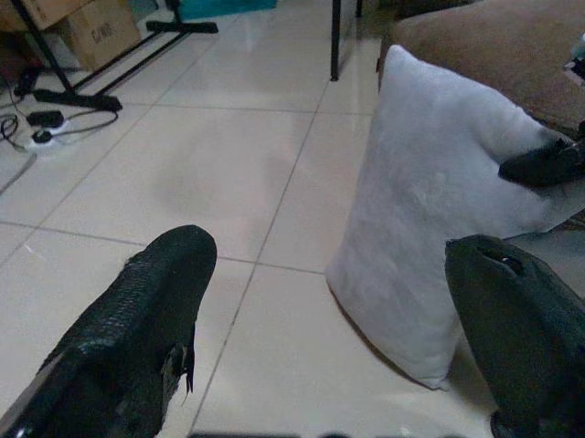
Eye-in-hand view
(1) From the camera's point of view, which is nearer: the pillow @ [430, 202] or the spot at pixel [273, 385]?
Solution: The pillow @ [430, 202].
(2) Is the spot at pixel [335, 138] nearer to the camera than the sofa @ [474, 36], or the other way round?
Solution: The sofa @ [474, 36].
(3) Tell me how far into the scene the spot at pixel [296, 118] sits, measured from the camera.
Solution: 1094 mm.
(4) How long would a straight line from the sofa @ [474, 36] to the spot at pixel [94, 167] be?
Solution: 964 mm.
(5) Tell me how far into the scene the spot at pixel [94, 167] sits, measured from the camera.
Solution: 1029 mm.
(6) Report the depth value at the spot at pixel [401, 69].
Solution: 452 mm.
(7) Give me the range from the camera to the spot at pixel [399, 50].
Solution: 466 mm.
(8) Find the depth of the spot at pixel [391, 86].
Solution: 463 mm.
